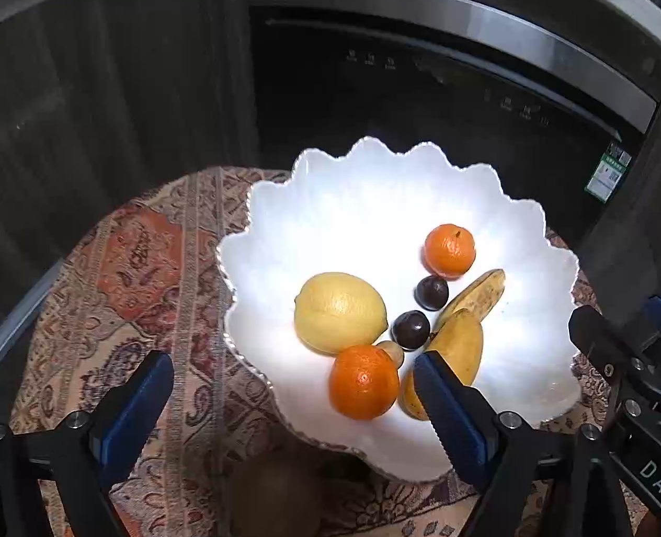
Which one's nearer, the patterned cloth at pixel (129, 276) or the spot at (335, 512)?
The spot at (335, 512), by the look of it.

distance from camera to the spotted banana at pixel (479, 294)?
23.7 centimetres from the camera.

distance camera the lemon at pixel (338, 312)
19.6 centimetres, roughly.

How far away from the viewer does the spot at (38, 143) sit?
I'd say 22.5 centimetres.

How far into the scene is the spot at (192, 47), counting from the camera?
I'd say 36.6 centimetres.

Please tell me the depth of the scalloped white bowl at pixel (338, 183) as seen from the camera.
I'd estimate 28.4 centimetres.

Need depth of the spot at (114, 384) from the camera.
The spot at (114, 384) sits about 19.5 centimetres away.

